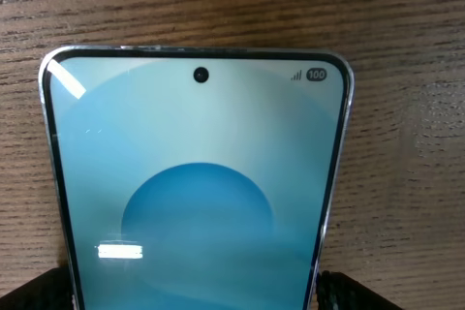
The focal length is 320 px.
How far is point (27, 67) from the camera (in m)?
0.077
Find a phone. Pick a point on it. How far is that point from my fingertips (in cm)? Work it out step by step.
Where the fingertips would meet: pixel (198, 286), depth ~ 9.5 cm
Phone: pixel (197, 131), depth ~ 7.5 cm
Ahead = object depth - fingertip depth = 7.5 - 9.5 = -2.0 cm
Right of the fingertips ~ 0.0 cm
Down from the fingertips ~ -4.4 cm
Distance = sqrt(ahead**2 + right**2 + down**2) = sqrt((-2.0)**2 + 0.0**2 + (-4.4)**2) = 4.8 cm
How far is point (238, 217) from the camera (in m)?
0.085
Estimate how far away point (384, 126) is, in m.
0.088
